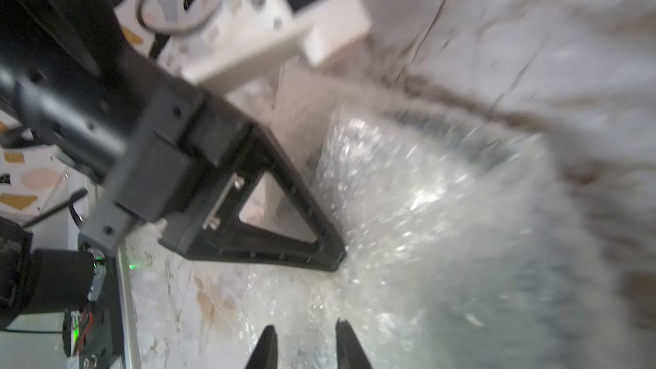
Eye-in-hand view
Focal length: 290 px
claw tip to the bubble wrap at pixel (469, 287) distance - 0.081 m.
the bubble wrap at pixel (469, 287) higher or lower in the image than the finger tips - Higher.
